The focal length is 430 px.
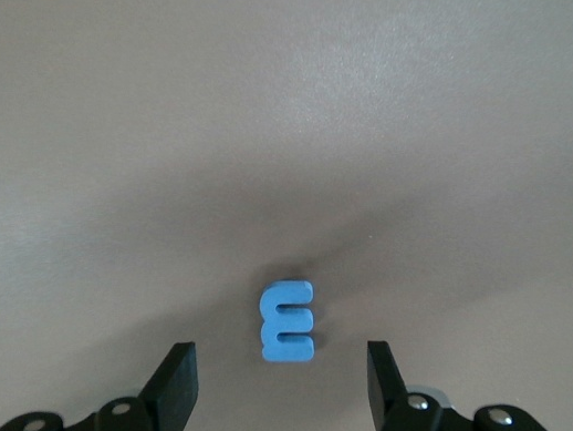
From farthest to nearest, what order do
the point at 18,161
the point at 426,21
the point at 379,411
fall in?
the point at 18,161 → the point at 426,21 → the point at 379,411

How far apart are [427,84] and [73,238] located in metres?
0.18

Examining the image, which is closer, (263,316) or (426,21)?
(426,21)

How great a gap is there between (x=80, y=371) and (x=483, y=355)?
0.20m

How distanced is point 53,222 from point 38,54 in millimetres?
75

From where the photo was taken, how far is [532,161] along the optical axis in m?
0.19

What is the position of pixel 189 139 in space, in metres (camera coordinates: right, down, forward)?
(-0.043, -0.034, 0.193)

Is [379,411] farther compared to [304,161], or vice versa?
[304,161]

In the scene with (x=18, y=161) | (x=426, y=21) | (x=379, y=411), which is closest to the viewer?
(x=379, y=411)

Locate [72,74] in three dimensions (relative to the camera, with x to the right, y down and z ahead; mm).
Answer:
(-95, -62, 192)

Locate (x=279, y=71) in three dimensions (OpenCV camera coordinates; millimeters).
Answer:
(-3, -63, 186)

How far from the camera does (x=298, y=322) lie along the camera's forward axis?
20.0 centimetres

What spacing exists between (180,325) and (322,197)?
0.299 ft

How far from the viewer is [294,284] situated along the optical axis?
0.648 ft

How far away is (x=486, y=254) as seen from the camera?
19.4 centimetres

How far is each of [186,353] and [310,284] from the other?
71 millimetres

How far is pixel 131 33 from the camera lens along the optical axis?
0.614ft

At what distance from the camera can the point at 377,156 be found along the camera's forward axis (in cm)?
19.0

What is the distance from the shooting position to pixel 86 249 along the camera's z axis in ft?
0.67

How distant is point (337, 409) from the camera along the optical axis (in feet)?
0.69

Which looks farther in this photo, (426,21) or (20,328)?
(20,328)

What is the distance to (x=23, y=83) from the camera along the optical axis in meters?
0.19

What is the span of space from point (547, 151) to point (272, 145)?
12.3 cm
